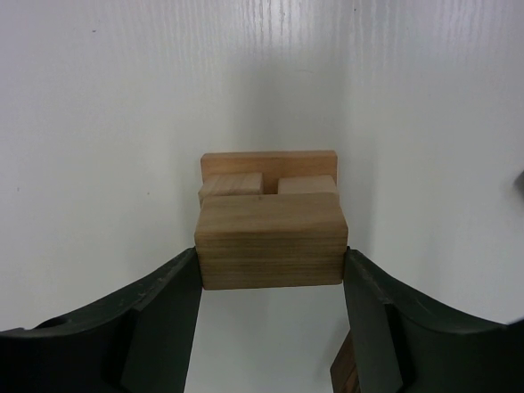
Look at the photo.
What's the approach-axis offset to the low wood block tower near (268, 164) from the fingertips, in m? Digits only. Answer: 0.061
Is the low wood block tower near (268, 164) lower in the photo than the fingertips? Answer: no
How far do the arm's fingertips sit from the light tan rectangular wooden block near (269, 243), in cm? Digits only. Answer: 1.3
